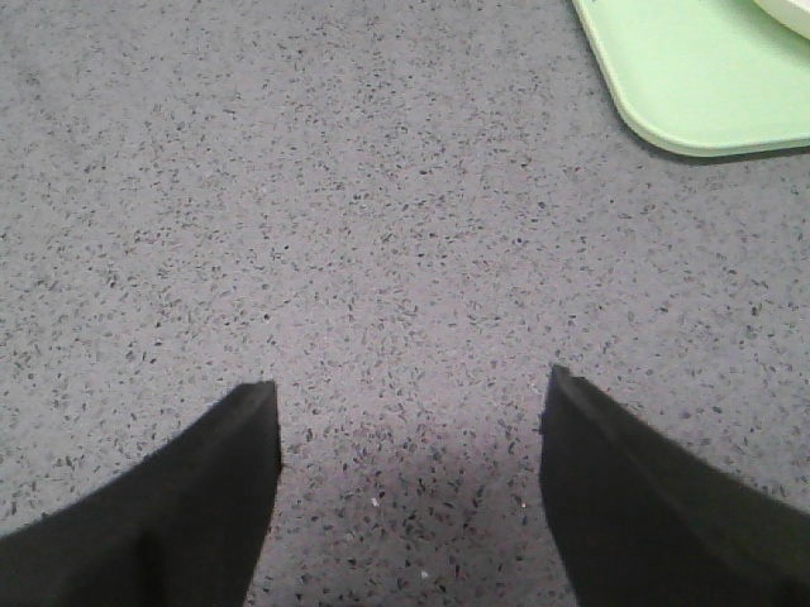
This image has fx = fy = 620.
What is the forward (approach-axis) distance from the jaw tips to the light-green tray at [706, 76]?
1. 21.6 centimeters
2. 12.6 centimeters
1. 21.6 centimeters
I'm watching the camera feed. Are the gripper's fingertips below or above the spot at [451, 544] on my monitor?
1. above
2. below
1. above
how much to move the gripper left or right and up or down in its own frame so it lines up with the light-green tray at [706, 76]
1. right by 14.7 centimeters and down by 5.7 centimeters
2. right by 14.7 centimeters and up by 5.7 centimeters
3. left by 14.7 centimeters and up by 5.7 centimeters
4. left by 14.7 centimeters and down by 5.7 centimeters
2. right by 14.7 centimeters and up by 5.7 centimeters
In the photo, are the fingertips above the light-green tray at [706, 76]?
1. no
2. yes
1. no
